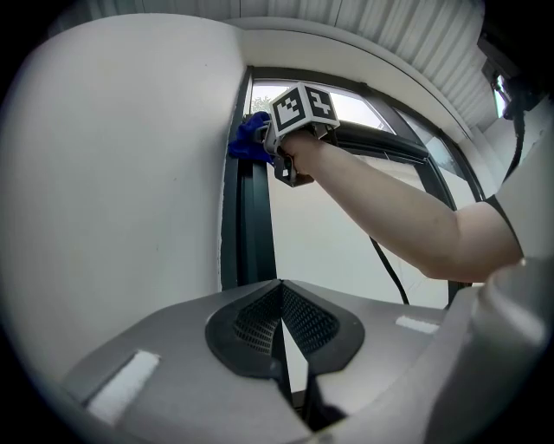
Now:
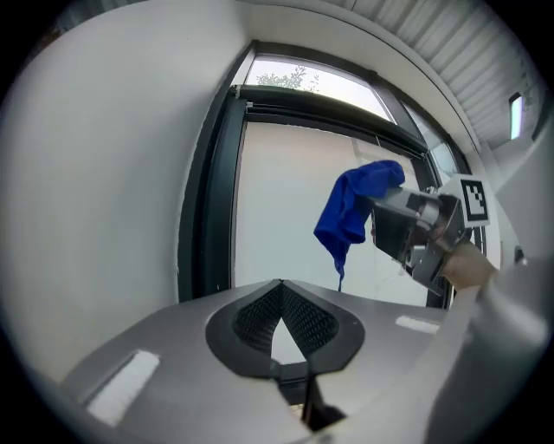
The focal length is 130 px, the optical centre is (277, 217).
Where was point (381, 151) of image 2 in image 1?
[389, 163]
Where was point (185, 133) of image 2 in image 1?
[214, 169]
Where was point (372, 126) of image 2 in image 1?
[380, 141]
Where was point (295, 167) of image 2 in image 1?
[318, 192]
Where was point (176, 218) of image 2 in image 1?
[218, 263]
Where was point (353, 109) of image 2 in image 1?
[362, 128]
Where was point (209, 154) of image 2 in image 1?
[240, 190]
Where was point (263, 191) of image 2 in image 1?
[293, 220]
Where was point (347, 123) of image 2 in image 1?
[358, 142]
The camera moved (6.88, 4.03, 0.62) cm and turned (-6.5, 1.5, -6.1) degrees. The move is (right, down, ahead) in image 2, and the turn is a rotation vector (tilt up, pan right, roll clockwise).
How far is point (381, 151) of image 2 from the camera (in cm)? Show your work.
In image 1: (389, 163)
Lens distortion: too large to triangulate
Depth by eye ≈ 43.2 cm
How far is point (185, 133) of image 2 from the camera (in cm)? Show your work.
In image 1: (214, 169)
Lens distortion: too large to triangulate
Depth by eye ≈ 19.5 cm
